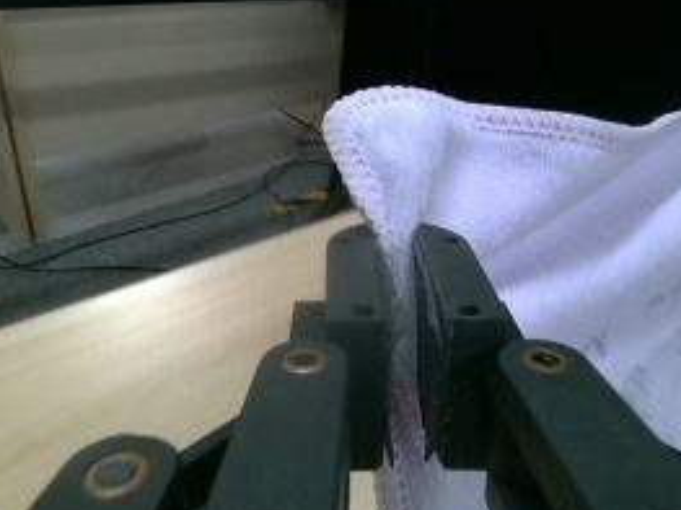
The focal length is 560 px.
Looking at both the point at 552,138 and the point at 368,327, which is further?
the point at 552,138

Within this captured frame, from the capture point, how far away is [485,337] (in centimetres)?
7.8

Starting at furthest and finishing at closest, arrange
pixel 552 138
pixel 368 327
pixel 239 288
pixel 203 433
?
1. pixel 239 288
2. pixel 203 433
3. pixel 552 138
4. pixel 368 327

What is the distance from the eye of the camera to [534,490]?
68 mm

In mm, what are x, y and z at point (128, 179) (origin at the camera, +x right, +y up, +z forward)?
(-670, 238, 1763)

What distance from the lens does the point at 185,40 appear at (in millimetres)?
1456

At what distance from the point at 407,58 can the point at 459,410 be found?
139.9 cm

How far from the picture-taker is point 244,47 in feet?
5.235

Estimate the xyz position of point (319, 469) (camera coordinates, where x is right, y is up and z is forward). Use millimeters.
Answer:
(-2, -21, 55)

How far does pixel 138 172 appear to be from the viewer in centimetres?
180.8

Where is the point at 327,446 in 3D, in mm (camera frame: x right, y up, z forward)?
(-1, -19, 58)

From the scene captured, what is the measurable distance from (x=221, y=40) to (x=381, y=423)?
1609 millimetres

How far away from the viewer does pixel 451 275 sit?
89mm

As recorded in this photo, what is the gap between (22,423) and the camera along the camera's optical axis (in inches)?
13.67

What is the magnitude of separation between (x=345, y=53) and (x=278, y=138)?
0.767m

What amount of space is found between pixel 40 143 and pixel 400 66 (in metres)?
0.896

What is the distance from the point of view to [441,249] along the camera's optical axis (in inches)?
3.87

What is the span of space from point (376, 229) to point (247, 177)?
1.832 metres

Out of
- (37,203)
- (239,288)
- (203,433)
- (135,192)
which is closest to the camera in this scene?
(203,433)

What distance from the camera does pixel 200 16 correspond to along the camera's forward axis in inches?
57.16

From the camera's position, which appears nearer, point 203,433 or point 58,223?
point 203,433

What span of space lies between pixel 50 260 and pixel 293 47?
3.064 ft

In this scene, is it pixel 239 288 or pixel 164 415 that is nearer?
pixel 164 415
